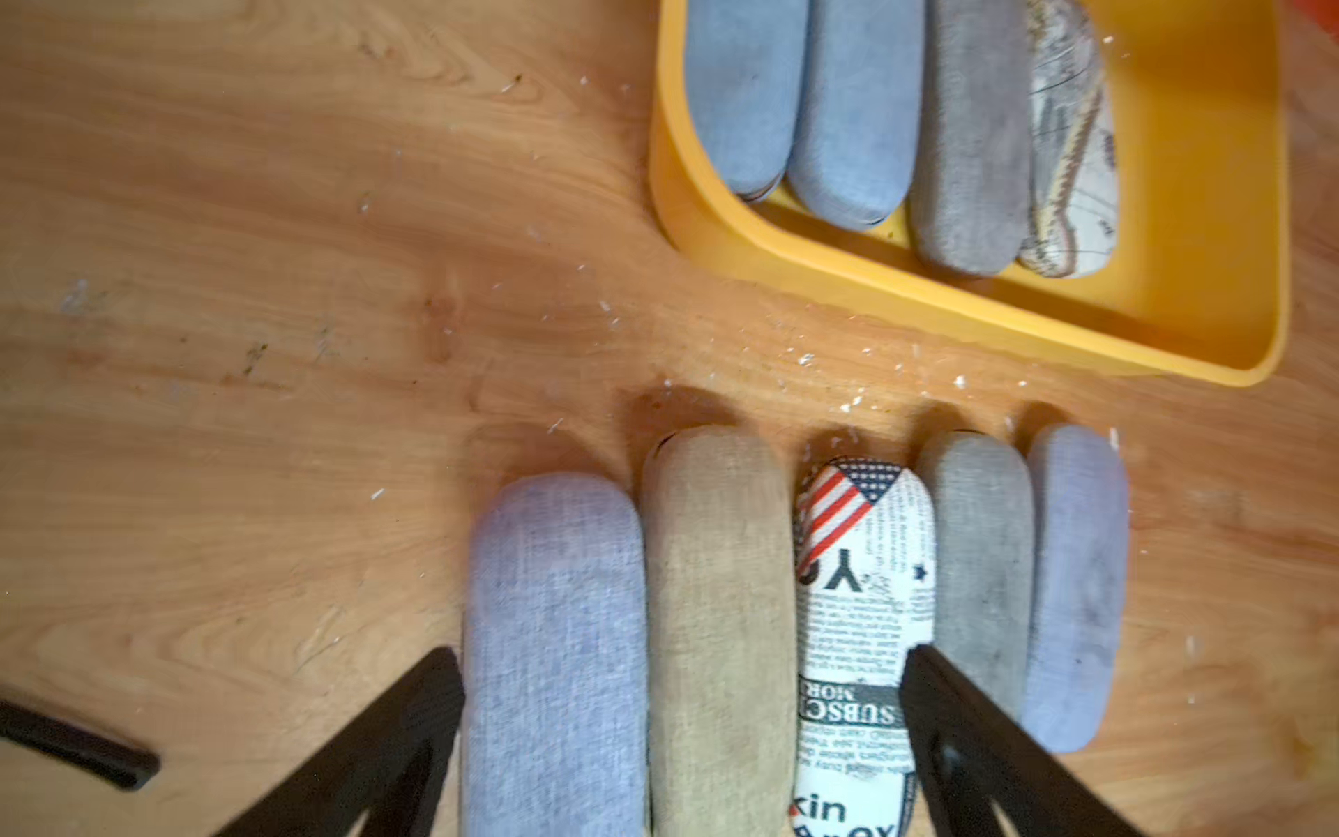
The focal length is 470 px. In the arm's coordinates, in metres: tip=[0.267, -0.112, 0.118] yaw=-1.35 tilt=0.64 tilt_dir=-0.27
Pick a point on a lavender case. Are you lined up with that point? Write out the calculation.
Lavender case: pixel (558, 653)
Where the gripper would land if it went straight down: (604, 577)
Offset right in the image: about -0.015 m
Offset up in the image: about -0.022 m
Image right, in the arm's axes = (cos(yaw), sin(yaw)) = (cos(-1.35), sin(-1.35)) = (0.219, -0.976)
Image up, in the arm's axes = (-sin(yaw), cos(yaw)) = (0.976, 0.219)
Move = offset right * image right + offset up * image up = -0.015 * (0.219, -0.976) + (-0.022) * (0.976, 0.219) = (-0.025, 0.010) m
New position = tip + move = (0.267, -0.112) + (-0.025, 0.010) = (0.242, -0.102) m
Distance to move = sqrt((-0.025)^2 + 0.010^2) = 0.027 m
Lined up (within 0.02 m)? 0.027 >= 0.02, so no
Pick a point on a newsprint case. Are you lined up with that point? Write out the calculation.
Newsprint case: pixel (861, 602)
Where the gripper would land if it went straight down: (604, 577)
Offset right in the image: about 0.109 m
Offset up in the image: about -0.017 m
Image right, in the arm's axes = (cos(yaw), sin(yaw)) = (cos(-1.35), sin(-1.35)) = (0.219, -0.976)
Image up, in the arm's axes = (-sin(yaw), cos(yaw)) = (0.976, 0.219)
Move = offset right * image right + offset up * image up = 0.109 * (0.219, -0.976) + (-0.017) * (0.976, 0.219) = (0.007, -0.110) m
New position = tip + move = (0.267, -0.112) + (0.007, -0.110) = (0.274, -0.222) m
Distance to move = sqrt(0.007^2 + (-0.110)^2) = 0.110 m
Lined up (within 0.02 m)? 0.110 >= 0.02, so no
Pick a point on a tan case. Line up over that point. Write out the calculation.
Tan case: pixel (716, 616)
Where the gripper would land if it went straight down: (604, 577)
Offset right in the image: about 0.041 m
Offset up in the image: about -0.015 m
Image right, in the arm's axes = (cos(yaw), sin(yaw)) = (cos(-1.35), sin(-1.35)) = (0.219, -0.976)
Image up, in the arm's axes = (-sin(yaw), cos(yaw)) = (0.976, 0.219)
Move = offset right * image right + offset up * image up = 0.041 * (0.219, -0.976) + (-0.015) * (0.976, 0.219) = (-0.006, -0.043) m
New position = tip + move = (0.267, -0.112) + (-0.006, -0.043) = (0.261, -0.155) m
Distance to move = sqrt((-0.006)^2 + (-0.043)^2) = 0.043 m
Lined up to begin with (within 0.02 m)? 0.043 >= 0.02, so no
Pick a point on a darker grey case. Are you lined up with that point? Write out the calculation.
Darker grey case: pixel (979, 565)
Where the gripper would land if it went straight down: (604, 577)
Offset right in the image: about 0.174 m
Offset up in the image: about -0.007 m, after correcting for the viewing angle (in raw pixels, the point is above the landing spot)
Image right, in the arm's axes = (cos(yaw), sin(yaw)) = (cos(-1.35), sin(-1.35)) = (0.219, -0.976)
Image up, in the arm's axes = (-sin(yaw), cos(yaw)) = (0.976, 0.219)
Move = offset right * image right + offset up * image up = 0.174 * (0.219, -0.976) + (-0.007) * (0.976, 0.219) = (0.031, -0.171) m
New position = tip + move = (0.267, -0.112) + (0.031, -0.171) = (0.298, -0.283) m
Distance to move = sqrt(0.031^2 + (-0.171)^2) = 0.174 m
Lined up (within 0.02 m)? 0.174 >= 0.02, so no
